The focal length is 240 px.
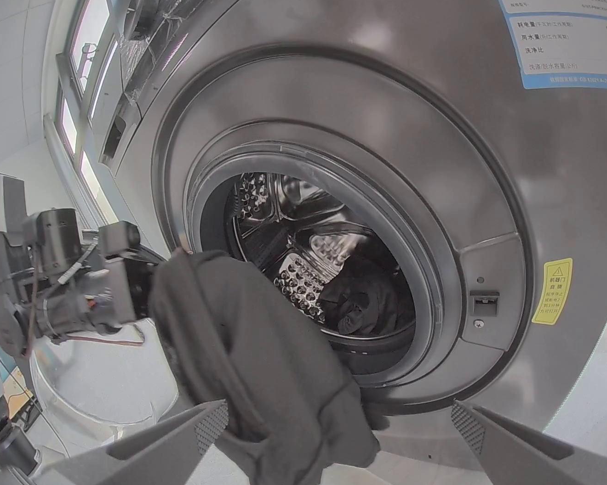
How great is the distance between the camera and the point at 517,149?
0.287 ft

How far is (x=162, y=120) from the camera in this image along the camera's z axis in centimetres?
21.5

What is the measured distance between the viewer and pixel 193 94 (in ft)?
0.601

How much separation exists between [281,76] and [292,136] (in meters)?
0.041

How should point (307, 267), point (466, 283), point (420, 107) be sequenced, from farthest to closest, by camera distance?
1. point (307, 267)
2. point (466, 283)
3. point (420, 107)

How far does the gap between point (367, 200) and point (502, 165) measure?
0.273ft

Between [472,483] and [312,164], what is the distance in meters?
0.595

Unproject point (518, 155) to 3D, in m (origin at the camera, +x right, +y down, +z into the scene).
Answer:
(0.103, -0.048, 0.088)

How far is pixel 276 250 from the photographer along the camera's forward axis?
1.884 ft

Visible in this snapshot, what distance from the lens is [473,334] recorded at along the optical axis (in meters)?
0.153

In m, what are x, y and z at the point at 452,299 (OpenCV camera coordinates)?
(0.111, 0.040, 0.153)

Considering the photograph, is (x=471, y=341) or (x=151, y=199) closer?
(x=471, y=341)

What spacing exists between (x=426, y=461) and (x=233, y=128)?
0.626m

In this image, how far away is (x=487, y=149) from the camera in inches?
3.84

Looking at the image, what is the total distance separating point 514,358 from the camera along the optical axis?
13.2 cm

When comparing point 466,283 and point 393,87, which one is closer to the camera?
point 393,87

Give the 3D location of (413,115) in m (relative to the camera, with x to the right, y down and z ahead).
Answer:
(0.056, -0.070, 0.114)

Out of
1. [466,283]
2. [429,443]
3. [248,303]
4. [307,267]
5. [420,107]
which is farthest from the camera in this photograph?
[307,267]

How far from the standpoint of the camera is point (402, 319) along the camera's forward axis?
1.047 ft

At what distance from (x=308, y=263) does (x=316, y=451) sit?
0.461m

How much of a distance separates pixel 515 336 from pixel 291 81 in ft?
0.779

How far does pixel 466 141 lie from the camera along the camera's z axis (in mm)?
103

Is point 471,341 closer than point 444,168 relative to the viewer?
No
